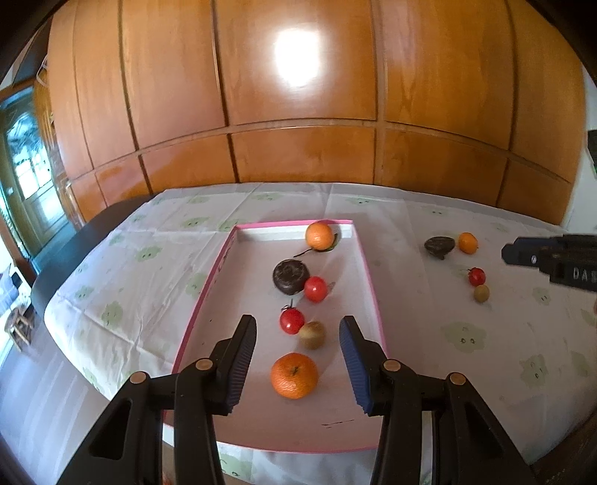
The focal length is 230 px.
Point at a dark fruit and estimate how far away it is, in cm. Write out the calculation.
Position in the image: (291, 273)
Edges: (281, 291), (298, 260)
Size in pixels = √((298 - 281)² + (291 - 260)²) = 35 px
Actual size ≈ 4.2 cm
Distance from the camera = focal length × actual size / size in pixels = 230 × 4.2 / 35 = 27.6 cm
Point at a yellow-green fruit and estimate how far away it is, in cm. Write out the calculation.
Position in the image: (312, 334)
Edges: (299, 339), (325, 331)
Size in pixels = √((325 - 299)² + (339 - 331)²) = 27 px
Actual size ≈ 2.5 cm
Distance from the camera = focal length × actual size / size in pixels = 230 × 2.5 / 27 = 21.3 cm
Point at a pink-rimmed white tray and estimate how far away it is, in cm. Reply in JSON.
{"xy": [326, 421], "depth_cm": 15.6}
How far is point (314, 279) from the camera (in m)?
0.248
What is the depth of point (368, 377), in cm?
7.1
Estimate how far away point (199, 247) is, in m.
0.368
